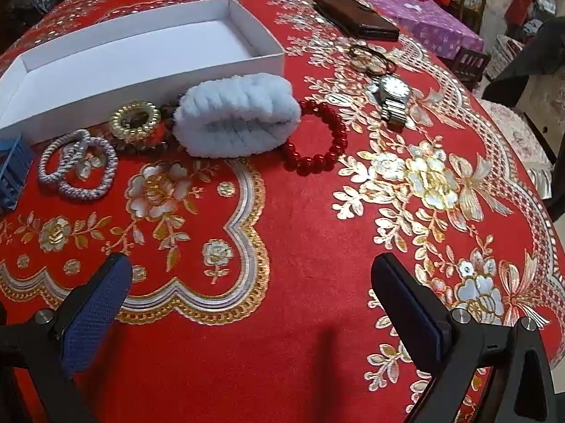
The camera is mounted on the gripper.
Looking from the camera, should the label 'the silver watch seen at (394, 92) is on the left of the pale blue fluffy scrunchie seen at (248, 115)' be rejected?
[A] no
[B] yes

B

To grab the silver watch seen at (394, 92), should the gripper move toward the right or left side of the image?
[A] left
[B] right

B

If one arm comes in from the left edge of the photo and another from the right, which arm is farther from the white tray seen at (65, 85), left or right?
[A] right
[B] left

A

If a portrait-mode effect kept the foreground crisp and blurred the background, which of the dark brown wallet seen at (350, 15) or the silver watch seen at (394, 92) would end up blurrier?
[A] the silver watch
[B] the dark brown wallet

B

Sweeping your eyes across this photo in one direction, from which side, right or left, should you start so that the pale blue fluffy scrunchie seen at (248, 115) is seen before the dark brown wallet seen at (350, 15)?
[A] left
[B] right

A

